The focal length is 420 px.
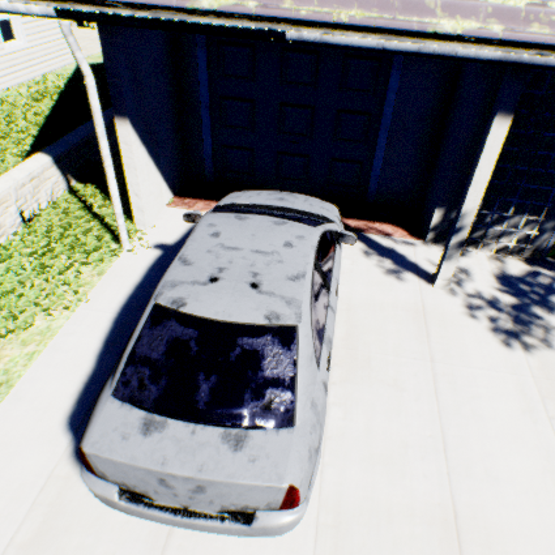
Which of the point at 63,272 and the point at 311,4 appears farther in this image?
the point at 63,272

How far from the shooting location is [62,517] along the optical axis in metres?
3.77

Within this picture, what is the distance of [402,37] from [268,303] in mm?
3115

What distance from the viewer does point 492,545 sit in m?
3.67

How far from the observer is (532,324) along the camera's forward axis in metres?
5.82

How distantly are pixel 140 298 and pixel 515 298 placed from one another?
5.55 metres

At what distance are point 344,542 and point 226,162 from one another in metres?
6.85

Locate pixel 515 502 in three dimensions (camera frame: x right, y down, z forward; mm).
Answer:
(2275, 2138, 3950)

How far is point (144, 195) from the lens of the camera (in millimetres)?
6947

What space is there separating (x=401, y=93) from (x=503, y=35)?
310 centimetres

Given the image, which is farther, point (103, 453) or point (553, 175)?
point (553, 175)

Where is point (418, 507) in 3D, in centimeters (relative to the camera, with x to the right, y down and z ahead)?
(132, 213, 389)

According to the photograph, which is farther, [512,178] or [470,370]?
[512,178]

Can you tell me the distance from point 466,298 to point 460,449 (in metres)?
2.56

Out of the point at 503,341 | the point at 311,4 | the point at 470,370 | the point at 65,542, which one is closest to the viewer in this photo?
the point at 65,542

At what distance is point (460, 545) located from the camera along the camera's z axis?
12.0 feet

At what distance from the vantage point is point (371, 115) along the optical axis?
737 centimetres

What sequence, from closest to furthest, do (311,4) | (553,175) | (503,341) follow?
(311,4) < (503,341) < (553,175)

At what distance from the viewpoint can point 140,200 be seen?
6.91 meters

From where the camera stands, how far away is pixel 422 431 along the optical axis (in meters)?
4.49

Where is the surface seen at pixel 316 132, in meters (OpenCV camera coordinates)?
(0.75, -2.73, 7.74)

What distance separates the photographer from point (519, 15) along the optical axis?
404 centimetres

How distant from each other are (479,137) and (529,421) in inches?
156
